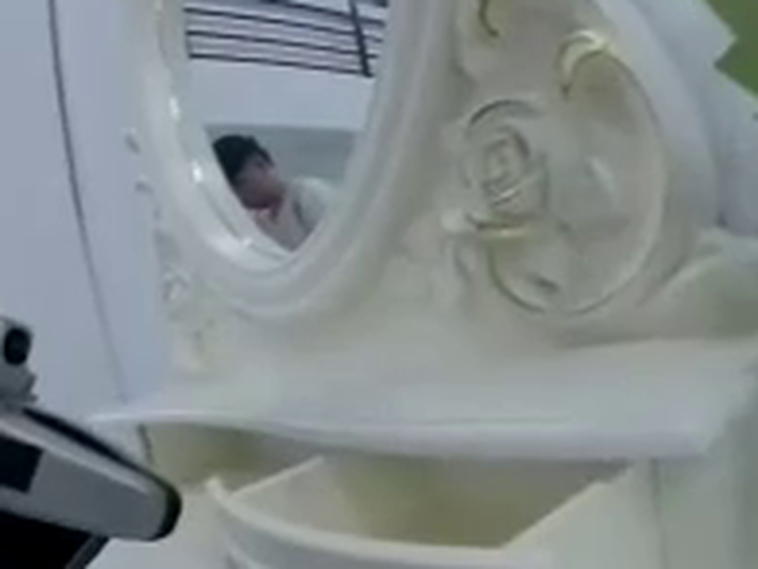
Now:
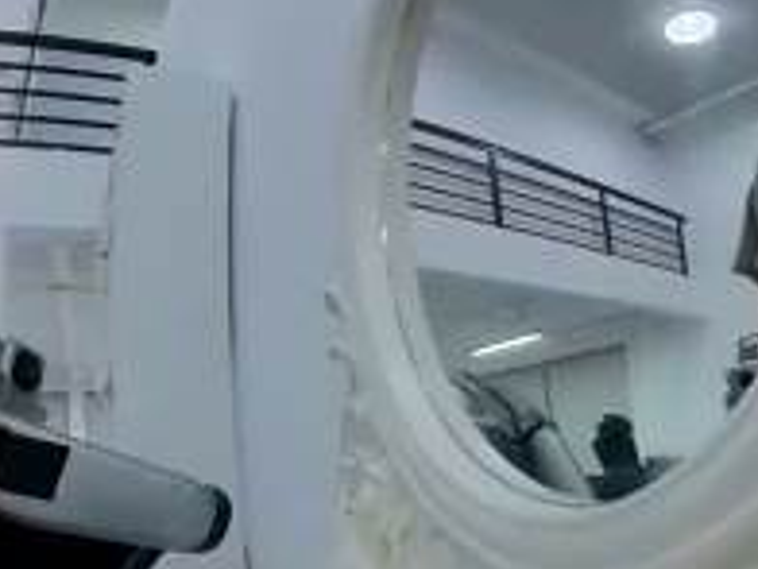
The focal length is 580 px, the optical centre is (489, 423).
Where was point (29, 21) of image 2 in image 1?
out of view
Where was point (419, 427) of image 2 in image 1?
[201, 225]
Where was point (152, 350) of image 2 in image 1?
[5, 234]
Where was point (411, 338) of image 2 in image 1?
[194, 157]
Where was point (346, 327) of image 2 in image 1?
[144, 161]
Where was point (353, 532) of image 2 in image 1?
[176, 334]
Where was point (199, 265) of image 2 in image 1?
[37, 146]
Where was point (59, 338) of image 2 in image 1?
out of view
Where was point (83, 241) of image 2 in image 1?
out of view
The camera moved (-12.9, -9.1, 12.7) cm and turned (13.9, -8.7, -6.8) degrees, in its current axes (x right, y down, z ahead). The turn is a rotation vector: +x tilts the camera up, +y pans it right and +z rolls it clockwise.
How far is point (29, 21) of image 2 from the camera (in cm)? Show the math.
Match in image 1: out of view, so can't triangulate
Depth ≈ 257.3 cm
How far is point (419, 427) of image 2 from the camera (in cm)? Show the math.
Match in image 1: (201, 225)
Lens distortion: too large to triangulate
Depth ≈ 49.3 cm
